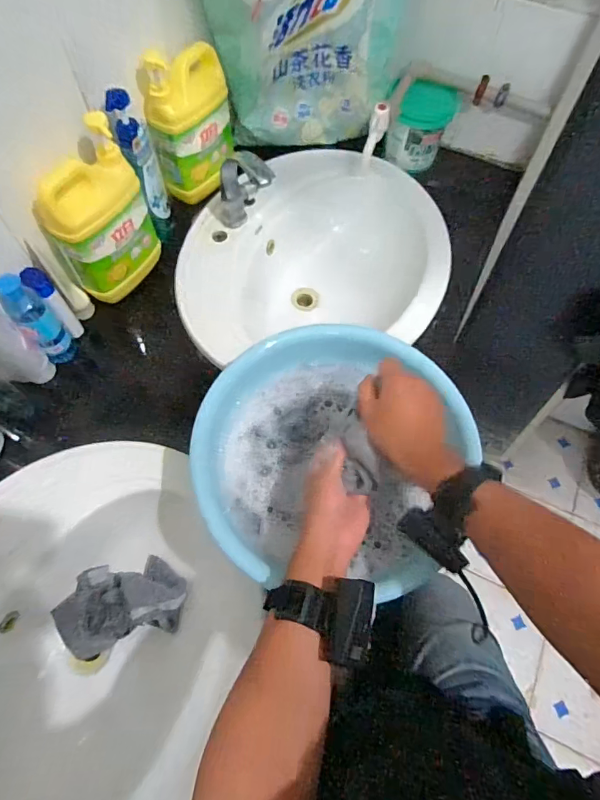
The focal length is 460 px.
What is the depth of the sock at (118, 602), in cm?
64.8
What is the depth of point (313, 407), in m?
0.53
